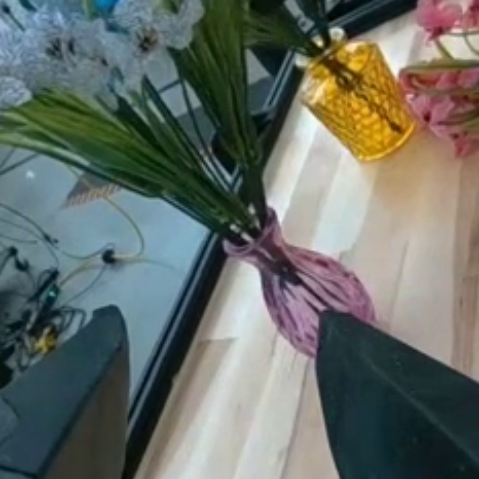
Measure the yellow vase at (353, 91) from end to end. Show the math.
Actual size ≈ 9.5 cm
Endpoints: (325, 53), (395, 147)
Apparent size = √((395 - 325)² + (147 - 53)²) = 117 px
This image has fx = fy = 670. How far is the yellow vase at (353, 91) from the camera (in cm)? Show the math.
Depth = focal length × actual size / apparent size = 670 × 9.5 / 117 = 54.4 cm
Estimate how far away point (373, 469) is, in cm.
8.3
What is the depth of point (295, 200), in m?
0.593
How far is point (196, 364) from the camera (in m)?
0.529
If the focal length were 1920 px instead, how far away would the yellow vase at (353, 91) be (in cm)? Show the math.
Depth = focal length × actual size / apparent size = 1920 × 9.5 / 117 = 155.9 cm
